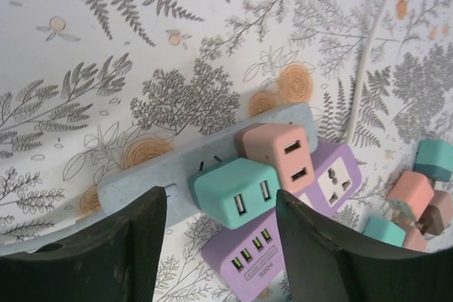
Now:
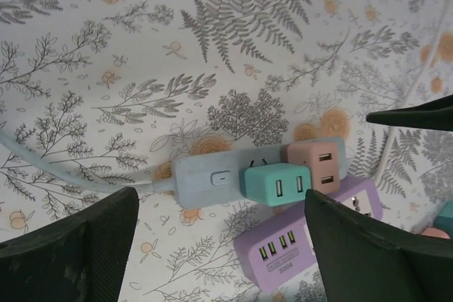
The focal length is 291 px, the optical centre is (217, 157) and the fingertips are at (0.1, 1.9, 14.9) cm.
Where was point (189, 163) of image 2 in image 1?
[117, 189]
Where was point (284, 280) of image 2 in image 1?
[266, 283]
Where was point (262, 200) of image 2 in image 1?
[221, 220]
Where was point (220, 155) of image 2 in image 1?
[158, 167]
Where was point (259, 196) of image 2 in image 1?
[217, 216]
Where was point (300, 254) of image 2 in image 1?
[279, 250]
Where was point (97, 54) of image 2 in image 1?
out of view
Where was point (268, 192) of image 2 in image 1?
[227, 214]
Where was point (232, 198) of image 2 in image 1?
[186, 214]
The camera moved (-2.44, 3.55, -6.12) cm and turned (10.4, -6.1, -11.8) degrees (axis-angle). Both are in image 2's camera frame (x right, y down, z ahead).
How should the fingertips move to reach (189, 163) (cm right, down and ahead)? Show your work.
In image 1: (117, 189)
Lens distortion: small
With the camera's turn undone = (117, 189) rotated by (-10.4, 6.1, 11.8) degrees = (138, 224)
Parallax in y = 224 - 163 = 61 px
Pixels from centre = 224 - 157 = 67 px
Depth = (focal length * move down - pixels from centre * move ahead) / parallax = (291 * 3.55 - 67 * (-6.12)) / 61 = (1033.05 - (-410.04)) / 61 = 1443.09 / 61 = 23.7 cm
Right of the camera = (x - centre x) * depth / focal length = (189 - 217) * 23.7 / 291 = -2.3 cm
Down from the camera = (y - centre y) * depth / focal length = (163 - 157) * 23.7 / 291 = 0.5 cm
From the fingertips = (right, down, depth) - fingertips = (-2.3, 0.5, 23.7) - (0.1, 1.9, 14.9) = (-2.4, -1.4, 8.8) cm
If I closed now, would that point be between the fingertips? no
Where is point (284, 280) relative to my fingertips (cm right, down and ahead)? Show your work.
In image 1: (266, 283)
Lens distortion: small
With the camera's turn undone = (266, 283) rotated by (-10.4, 6.1, 11.8) degrees = (269, 367)
Parallax in y = 367 - 280 = 87 px
Pixels from centre = 367 - 157 = 210 px
Depth = (focal length * move down - pixels from centre * move ahead) / parallax = (291 * 3.55 - 210 * (-6.12)) / 87 = (1033.05 - (-1285.2)) / 87 = 2318.25 / 87 = 26.6 cm
Right of the camera = (x - centre x) * depth / focal length = (284 - 217) * 26.6 / 291 = 6.1 cm
Down from the camera = (y - centre y) * depth / focal length = (280 - 157) * 26.6 / 291 = 11.2 cm
From the fingertips = (right, down, depth) - fingertips = (6.1, 11.2, 26.6) - (0.1, 1.9, 14.9) = (6.0, 9.3, 11.7) cm
If I closed now, would that point be between the fingertips? no
